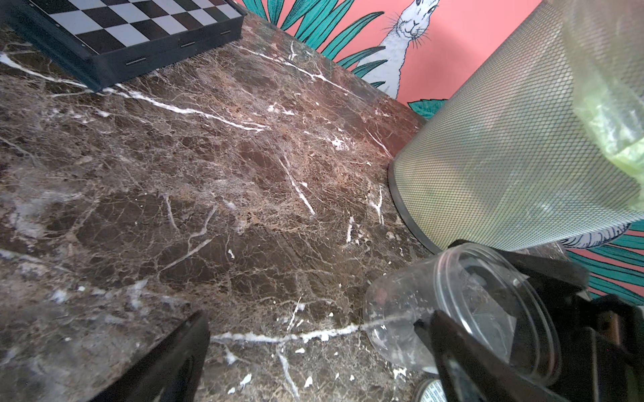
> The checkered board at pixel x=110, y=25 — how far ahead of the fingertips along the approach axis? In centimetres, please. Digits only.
22.2
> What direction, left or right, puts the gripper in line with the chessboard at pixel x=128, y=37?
left
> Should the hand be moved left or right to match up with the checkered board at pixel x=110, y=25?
left
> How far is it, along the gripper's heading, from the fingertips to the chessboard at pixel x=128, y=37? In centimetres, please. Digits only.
22.1
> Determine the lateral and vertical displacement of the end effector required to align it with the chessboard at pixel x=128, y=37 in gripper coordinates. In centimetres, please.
left: 19.8; up: 12.0
